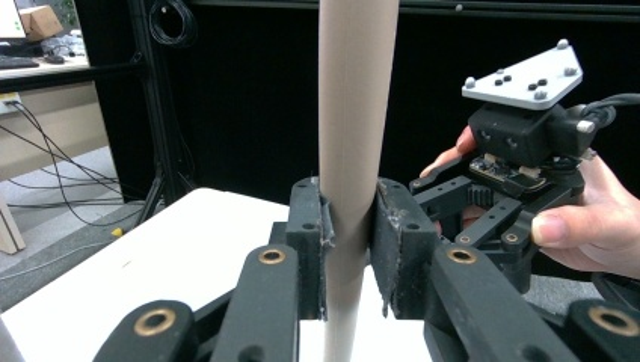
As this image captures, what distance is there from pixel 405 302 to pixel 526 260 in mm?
123

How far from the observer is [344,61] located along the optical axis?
75 millimetres

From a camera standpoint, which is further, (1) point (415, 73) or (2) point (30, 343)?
(1) point (415, 73)

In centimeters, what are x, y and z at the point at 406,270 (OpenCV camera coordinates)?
(2.1, 2.2, 7.9)

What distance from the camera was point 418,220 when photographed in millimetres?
81

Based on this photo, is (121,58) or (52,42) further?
(52,42)

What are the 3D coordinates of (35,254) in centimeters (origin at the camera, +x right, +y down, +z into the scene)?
(-125.1, 32.0, 143.1)

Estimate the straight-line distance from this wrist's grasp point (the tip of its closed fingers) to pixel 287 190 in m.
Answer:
1.34

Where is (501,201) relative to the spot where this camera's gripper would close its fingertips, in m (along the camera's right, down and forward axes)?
(0.100, 0.004, 0.082)

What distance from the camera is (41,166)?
1.44 metres

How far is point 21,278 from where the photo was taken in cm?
130.7

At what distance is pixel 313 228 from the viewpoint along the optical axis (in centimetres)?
8.0

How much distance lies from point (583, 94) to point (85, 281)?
1.26 m

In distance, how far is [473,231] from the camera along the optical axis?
179 millimetres

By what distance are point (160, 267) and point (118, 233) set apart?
134.8 centimetres

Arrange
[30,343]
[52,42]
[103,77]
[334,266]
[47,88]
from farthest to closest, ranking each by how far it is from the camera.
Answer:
[52,42] → [103,77] → [47,88] → [30,343] → [334,266]

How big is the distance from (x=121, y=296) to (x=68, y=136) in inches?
57.04

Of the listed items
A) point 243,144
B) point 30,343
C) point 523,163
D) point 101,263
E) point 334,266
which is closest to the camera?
point 334,266

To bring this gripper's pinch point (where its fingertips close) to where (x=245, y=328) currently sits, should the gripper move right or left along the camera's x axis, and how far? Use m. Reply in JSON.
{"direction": "left", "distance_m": 0.021}

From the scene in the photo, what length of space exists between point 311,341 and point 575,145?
0.32 m

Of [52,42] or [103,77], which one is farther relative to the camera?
[52,42]

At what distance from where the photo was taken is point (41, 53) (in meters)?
1.58

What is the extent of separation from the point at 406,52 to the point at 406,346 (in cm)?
92.5

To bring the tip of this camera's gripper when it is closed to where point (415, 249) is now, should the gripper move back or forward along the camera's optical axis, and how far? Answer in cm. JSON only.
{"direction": "back", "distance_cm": 3.6}

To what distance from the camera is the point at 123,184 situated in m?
1.49

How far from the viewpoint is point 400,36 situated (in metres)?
1.04

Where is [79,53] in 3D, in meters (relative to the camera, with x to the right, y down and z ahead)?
(-1.187, -0.632, 1.604)
